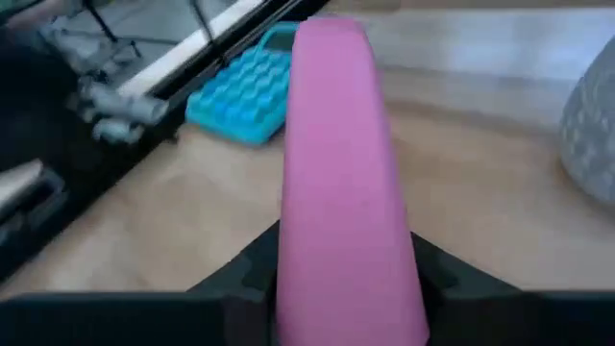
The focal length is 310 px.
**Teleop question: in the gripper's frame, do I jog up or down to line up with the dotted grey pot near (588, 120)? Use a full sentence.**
To aim directly at the dotted grey pot near (588, 120), the end effector must shift, in its own frame, up.

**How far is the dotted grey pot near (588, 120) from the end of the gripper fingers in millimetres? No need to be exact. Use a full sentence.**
From the end effector fingertips to the dotted grey pot it is 129mm.

